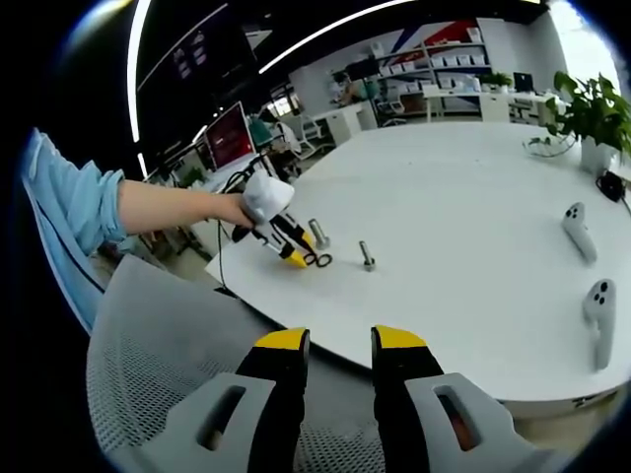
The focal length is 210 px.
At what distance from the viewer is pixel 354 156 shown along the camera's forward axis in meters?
0.852

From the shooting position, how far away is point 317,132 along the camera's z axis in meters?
3.374

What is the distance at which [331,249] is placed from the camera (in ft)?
1.401

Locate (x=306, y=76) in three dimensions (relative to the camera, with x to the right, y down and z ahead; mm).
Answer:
(-633, -4172, 4219)

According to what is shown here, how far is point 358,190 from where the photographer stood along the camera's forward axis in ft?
1.915

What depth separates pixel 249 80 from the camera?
146.10 inches

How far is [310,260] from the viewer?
1.394 feet

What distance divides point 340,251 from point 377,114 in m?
3.929

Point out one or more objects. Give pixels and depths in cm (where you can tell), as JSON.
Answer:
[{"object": "potted plant", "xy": [592, 118]}, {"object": "grey mesh chair", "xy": [168, 365]}, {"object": "thin stud", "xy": [367, 258], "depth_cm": 34.3}]

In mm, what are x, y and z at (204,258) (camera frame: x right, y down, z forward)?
(-1852, 323, 2661)

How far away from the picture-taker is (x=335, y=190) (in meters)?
0.635

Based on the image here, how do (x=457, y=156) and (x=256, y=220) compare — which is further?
(x=457, y=156)

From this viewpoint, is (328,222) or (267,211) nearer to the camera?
(267,211)

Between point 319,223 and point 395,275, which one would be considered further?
point 319,223

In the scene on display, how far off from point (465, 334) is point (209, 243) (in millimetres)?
2653

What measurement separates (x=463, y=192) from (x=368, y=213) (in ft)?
0.773

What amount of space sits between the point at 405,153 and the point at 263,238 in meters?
0.596

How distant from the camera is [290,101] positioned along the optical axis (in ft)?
15.621
